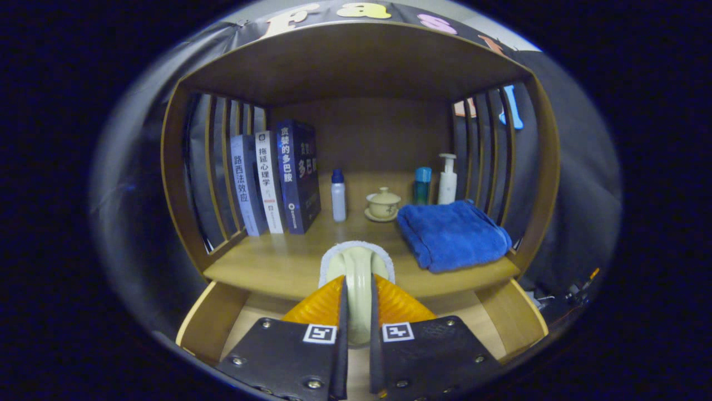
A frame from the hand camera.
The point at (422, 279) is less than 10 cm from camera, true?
Nope.
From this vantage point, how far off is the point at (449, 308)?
Around 28.2 cm.
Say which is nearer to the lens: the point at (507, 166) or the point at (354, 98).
The point at (507, 166).
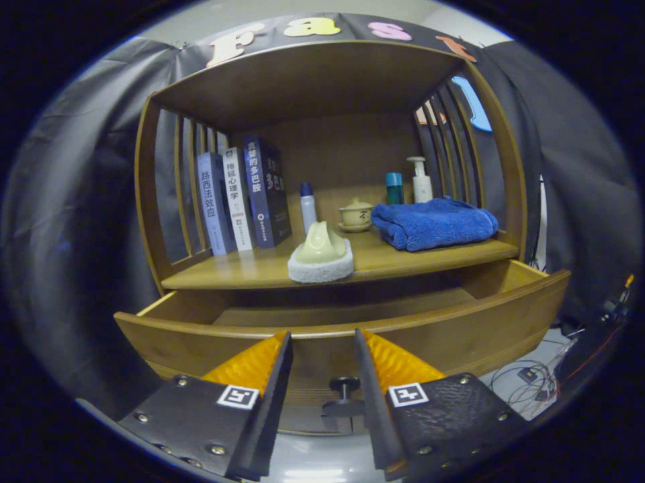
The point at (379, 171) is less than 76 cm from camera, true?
Yep.
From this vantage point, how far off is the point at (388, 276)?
Around 24.3 cm.
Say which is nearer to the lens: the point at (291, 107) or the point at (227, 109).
The point at (227, 109).
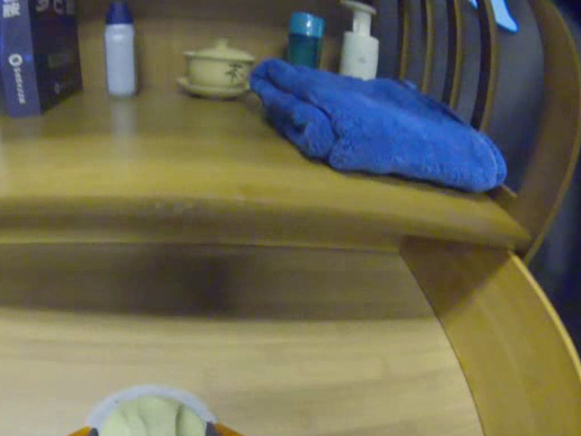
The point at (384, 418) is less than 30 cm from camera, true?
Yep.
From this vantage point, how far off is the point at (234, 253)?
Around 33.3 cm.
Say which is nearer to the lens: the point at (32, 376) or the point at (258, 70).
The point at (32, 376).
